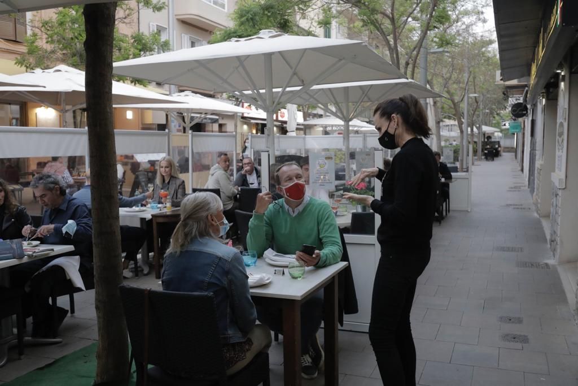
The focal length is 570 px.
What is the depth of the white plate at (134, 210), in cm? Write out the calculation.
Endpoints: (121, 210), (148, 210)
True size ≈ 39.2 cm
Size in pixels = 148 - 121 = 27 px
Distance = focal length * true size / size in pixels = 570 * 39.2 / 27 = 827.6 cm
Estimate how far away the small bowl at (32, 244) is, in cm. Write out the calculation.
Endpoints: (22, 243), (40, 243)
True size ≈ 16.5 cm
Size in pixels = 40 - 22 = 18 px
Distance = focal length * true size / size in pixels = 570 * 16.5 / 18 = 522.5 cm
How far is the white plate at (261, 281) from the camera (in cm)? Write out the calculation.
Endpoints: (248, 279), (272, 279)
True size ≈ 15.5 cm
Size in pixels = 272 - 248 = 24 px
Distance = focal length * true size / size in pixels = 570 * 15.5 / 24 = 368.1 cm
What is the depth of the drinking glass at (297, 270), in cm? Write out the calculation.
Endpoints: (296, 260), (296, 279)
True size ≈ 13.0 cm
Size in pixels = 279 - 260 = 19 px
Distance = focal length * true size / size in pixels = 570 * 13.0 / 19 = 390.0 cm
